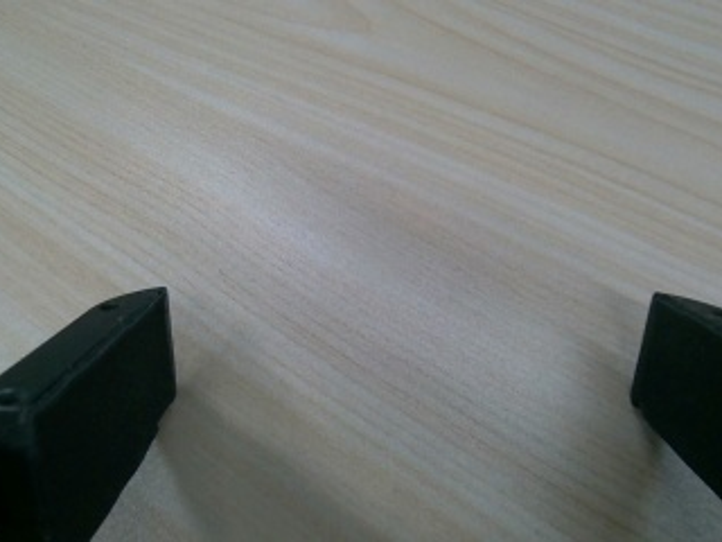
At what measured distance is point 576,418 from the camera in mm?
98

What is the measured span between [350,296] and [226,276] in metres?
0.028

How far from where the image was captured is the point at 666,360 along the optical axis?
7.8cm

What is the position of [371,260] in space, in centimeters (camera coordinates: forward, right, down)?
(11.3, 0.2, -0.2)

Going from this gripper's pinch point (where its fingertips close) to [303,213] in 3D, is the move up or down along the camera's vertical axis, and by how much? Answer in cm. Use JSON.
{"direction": "up", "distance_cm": 2.0}

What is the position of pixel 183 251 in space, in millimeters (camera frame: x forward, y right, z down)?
(113, -41, -4)

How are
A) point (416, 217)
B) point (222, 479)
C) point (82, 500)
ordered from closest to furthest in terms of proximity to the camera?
point (82, 500)
point (222, 479)
point (416, 217)

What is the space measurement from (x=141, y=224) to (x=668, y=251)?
0.124 metres

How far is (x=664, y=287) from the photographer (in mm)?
110

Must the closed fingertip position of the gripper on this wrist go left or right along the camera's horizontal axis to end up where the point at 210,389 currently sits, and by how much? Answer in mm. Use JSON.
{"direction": "left", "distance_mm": 38}

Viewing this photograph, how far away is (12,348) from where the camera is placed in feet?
0.335

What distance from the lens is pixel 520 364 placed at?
0.102 meters

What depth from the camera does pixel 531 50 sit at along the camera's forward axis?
144 millimetres

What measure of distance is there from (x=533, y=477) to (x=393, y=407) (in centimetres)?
2.9

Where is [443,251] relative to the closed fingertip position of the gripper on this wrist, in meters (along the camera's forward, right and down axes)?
(0.002, 0.012, -0.011)

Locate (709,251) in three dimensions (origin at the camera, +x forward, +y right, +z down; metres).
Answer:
(0.113, 0.080, -0.004)

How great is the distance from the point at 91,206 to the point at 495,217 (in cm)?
9.8

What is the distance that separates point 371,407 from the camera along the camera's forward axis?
98 millimetres

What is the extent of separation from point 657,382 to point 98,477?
8.4 centimetres

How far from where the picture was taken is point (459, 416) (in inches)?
3.83

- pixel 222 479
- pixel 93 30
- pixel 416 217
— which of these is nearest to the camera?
pixel 222 479

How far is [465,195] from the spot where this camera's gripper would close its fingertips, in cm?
3.2

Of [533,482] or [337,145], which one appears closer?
[533,482]

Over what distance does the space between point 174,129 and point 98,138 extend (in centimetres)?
2.0

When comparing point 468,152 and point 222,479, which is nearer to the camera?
point 222,479

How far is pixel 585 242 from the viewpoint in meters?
0.115
